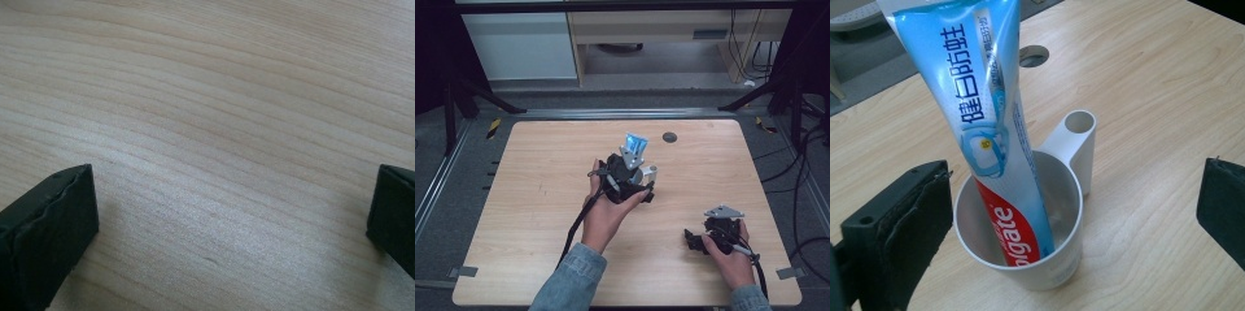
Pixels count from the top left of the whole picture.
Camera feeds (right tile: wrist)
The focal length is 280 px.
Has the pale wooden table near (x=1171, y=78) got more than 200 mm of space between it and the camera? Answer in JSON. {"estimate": true}
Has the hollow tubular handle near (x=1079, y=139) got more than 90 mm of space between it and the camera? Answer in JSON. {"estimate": true}
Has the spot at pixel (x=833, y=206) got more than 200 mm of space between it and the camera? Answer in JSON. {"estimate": true}
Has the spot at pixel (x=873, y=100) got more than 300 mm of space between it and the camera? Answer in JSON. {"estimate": true}
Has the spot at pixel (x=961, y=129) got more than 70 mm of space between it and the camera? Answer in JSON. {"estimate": true}
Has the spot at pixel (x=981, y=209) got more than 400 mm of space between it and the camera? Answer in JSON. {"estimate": false}
